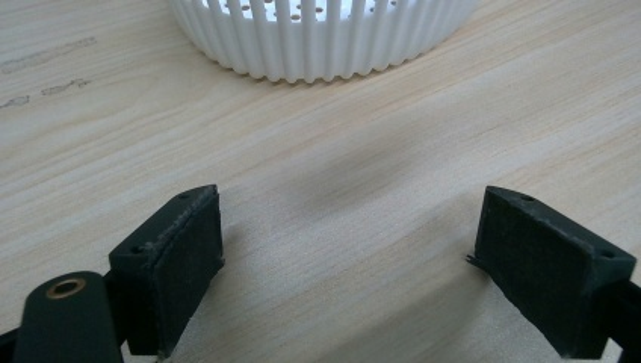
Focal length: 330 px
Tell me if the point at [132, 217] is beyond 20 cm from the camera.
No
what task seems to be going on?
maybe a gripper approaching a basket
Between the point at [147, 235] and the point at [132, 217], what's the distance?
6 cm
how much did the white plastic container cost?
i can't tell its price from a photo.
Of the two, the point at [179, 88] and the basket located at [318, 38], which one is farther back?
The point at [179, 88]
Give the 3D distance separating the basket located at [318, 38] and the point at [44, 88].
13 cm
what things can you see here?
a white plastic basket, a wood-grain surface, black gripper fingers
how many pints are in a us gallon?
8 pints
